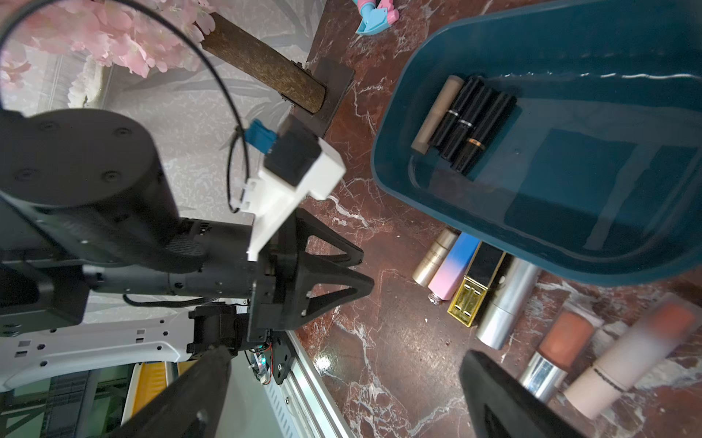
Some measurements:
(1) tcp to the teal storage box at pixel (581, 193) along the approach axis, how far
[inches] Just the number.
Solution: 4.9
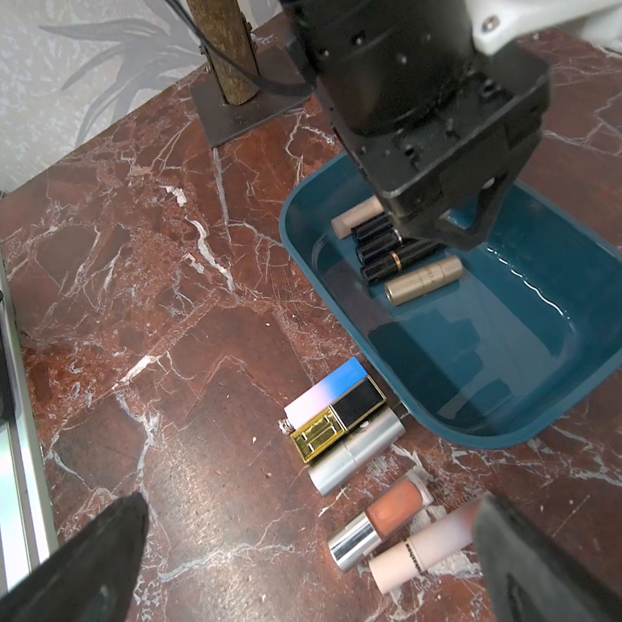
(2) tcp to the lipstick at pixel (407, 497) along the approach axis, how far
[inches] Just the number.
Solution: 3.8
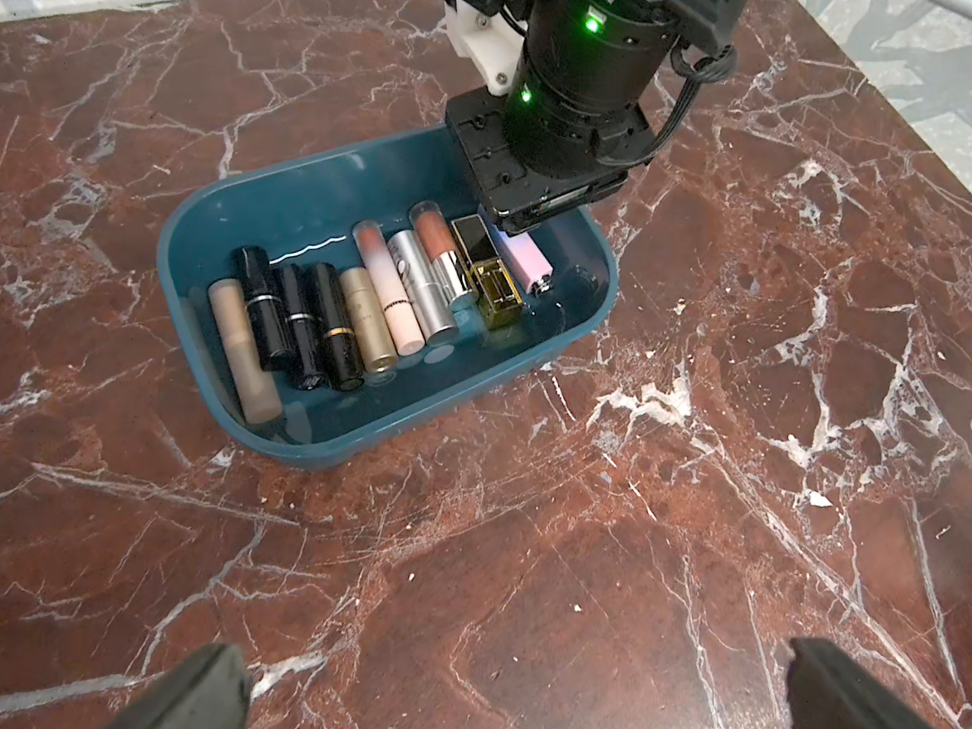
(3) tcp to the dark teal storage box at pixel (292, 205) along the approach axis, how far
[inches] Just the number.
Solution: 11.4
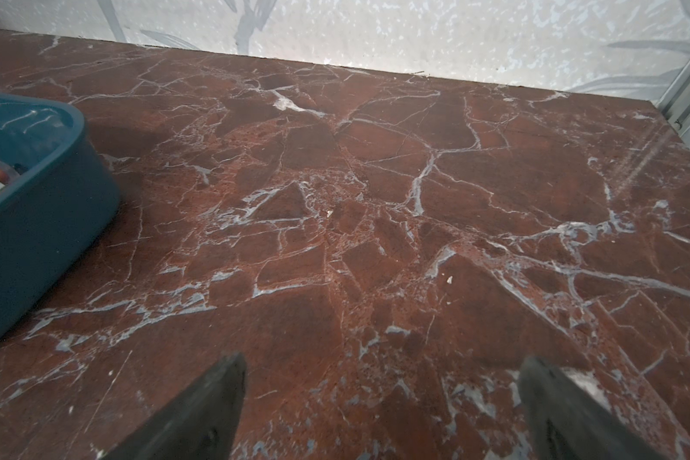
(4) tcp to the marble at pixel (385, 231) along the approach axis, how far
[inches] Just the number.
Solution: 5.1
